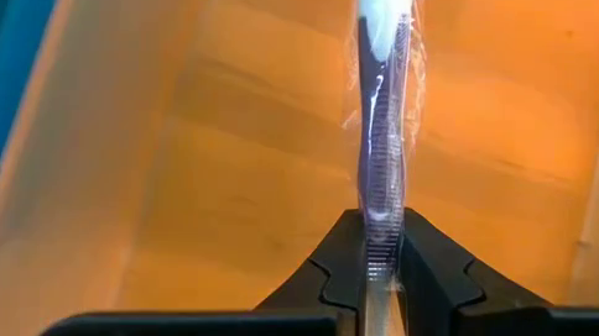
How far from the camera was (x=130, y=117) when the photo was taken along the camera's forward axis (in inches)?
5.19

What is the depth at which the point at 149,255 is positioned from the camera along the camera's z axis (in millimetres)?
135

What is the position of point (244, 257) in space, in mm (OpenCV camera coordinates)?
(-18, 30, 139)

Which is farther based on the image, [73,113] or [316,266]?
[73,113]

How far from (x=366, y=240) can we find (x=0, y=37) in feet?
0.40

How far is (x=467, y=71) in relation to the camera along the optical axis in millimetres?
148

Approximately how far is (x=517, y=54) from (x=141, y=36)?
5.47 inches

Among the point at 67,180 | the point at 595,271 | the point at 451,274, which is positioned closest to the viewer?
the point at 451,274

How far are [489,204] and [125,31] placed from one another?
0.466 ft

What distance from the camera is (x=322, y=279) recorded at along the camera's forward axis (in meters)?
0.07

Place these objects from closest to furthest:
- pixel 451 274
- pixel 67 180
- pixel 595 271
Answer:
pixel 451 274
pixel 67 180
pixel 595 271

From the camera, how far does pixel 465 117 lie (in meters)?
0.15

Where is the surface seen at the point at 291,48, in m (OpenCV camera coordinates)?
(-0.002, -0.042, 0.140)

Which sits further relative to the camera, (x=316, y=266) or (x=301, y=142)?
(x=301, y=142)

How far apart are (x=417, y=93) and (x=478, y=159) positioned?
3.6 centimetres

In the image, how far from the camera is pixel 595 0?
0.16m

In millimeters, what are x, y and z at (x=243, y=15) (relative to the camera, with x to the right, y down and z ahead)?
(-19, -52, 137)

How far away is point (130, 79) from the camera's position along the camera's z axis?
0.431 ft

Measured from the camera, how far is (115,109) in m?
0.13

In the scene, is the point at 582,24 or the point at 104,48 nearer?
the point at 104,48

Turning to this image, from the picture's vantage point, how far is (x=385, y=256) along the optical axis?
9.4 centimetres

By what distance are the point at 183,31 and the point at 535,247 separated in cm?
15.4

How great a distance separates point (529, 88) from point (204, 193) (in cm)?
13.1
